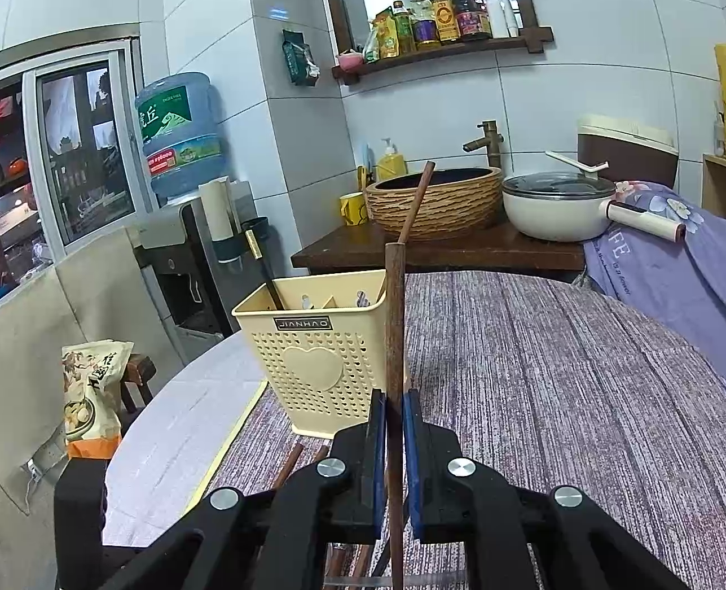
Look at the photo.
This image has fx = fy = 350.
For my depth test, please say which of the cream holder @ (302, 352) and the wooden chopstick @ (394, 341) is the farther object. Farther: the cream holder
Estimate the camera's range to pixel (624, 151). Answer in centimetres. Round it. The depth is 62 cm.
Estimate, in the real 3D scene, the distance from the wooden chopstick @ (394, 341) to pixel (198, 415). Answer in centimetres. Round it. 40 cm or so.
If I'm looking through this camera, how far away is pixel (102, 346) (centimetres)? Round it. It's 58 cm away.
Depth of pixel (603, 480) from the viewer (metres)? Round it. 0.20 m, roughly.
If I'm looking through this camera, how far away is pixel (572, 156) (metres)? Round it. Around 0.90 m.
